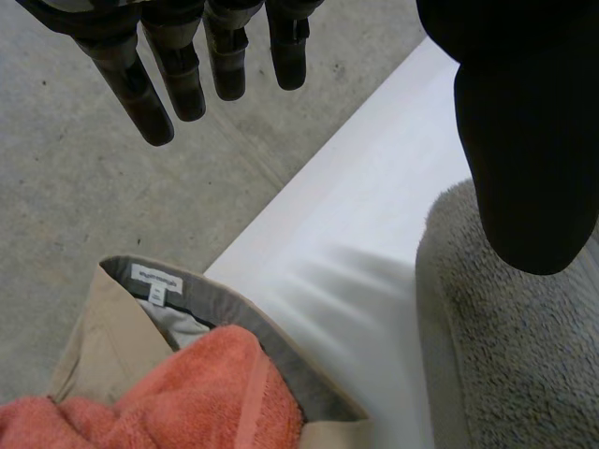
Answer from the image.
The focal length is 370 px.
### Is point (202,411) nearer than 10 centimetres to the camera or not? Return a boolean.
false

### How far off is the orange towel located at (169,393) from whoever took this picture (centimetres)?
24.4

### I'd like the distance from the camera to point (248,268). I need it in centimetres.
42.0

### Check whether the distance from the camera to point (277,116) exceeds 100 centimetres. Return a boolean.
false

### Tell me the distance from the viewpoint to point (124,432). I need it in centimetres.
21.2

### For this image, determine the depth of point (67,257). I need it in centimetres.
48.3

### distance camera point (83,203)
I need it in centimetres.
48.4

